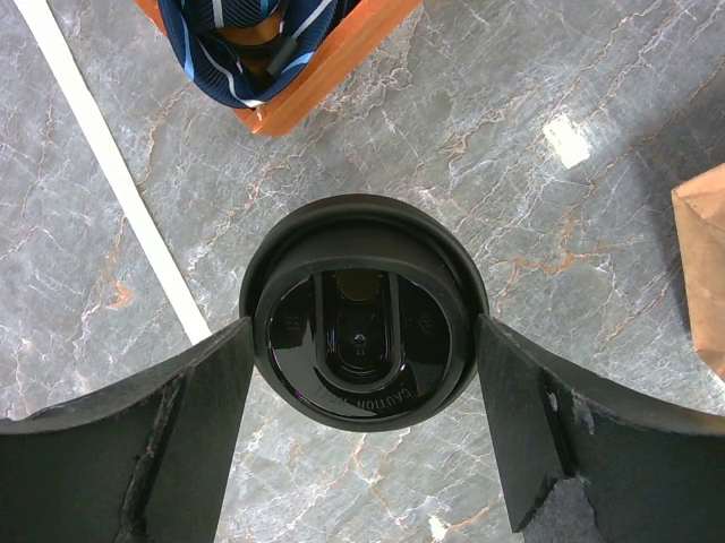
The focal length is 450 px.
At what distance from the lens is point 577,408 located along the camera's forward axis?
78 millimetres

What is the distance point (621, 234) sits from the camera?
229mm

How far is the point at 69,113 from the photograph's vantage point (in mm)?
239

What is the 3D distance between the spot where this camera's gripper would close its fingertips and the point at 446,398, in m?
0.037

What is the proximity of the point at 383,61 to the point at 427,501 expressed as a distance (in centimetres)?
26.8

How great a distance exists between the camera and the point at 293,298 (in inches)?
5.47

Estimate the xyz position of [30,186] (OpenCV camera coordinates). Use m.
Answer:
(-0.196, -0.050, 0.254)

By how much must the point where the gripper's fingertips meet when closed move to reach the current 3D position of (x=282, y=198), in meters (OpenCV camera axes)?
(-0.045, -0.059, 0.092)

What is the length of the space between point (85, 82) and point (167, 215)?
80mm

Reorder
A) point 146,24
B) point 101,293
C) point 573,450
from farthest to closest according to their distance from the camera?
point 101,293 > point 146,24 > point 573,450

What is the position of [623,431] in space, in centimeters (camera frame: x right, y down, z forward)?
(3.6, 2.3, 6.3)

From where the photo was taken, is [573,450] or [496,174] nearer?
[573,450]

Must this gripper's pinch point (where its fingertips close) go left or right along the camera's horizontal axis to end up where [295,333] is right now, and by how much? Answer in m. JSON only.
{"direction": "left", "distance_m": 0.022}

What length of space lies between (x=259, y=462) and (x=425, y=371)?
20.1cm

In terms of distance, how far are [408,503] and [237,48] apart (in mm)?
283

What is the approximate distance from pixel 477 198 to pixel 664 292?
113 millimetres

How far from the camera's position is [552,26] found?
0.670 feet

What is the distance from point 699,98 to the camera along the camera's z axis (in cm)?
20.7

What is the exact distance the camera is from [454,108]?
0.719 feet

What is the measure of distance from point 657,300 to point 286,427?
0.758 ft

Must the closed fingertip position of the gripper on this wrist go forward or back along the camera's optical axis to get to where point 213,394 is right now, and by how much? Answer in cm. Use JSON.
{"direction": "back", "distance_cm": 3.9}

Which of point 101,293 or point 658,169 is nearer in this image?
point 658,169

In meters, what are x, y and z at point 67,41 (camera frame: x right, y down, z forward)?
(-0.157, -0.121, 0.228)

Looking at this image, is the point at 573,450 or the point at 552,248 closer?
the point at 573,450

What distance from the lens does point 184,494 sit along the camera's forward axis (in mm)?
93

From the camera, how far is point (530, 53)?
208mm

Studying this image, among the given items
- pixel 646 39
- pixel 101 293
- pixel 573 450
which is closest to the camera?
pixel 573 450
